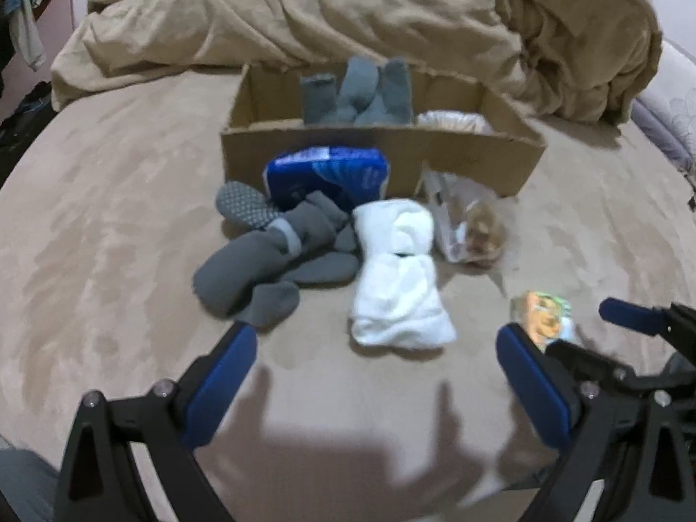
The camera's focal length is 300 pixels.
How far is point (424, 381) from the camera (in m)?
0.160
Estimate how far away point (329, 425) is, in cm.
13.8
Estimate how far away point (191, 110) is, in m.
0.275
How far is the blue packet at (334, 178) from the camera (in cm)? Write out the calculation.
Actual size ≈ 7.5 cm
Endpoints: (263, 177), (388, 180)
Apparent size = √((388 − 263)² + (180 − 177)²) = 125 px
Depth = focal length × actual size / apparent size = 300 × 7.5 / 125 = 18.0 cm
